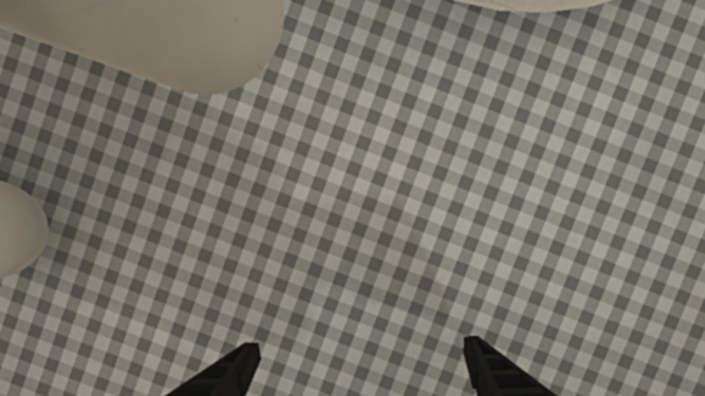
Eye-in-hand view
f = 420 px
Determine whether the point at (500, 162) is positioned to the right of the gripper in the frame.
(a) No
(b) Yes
b
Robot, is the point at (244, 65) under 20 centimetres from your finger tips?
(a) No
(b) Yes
b
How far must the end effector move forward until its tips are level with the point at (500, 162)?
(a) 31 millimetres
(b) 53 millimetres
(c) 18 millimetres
a
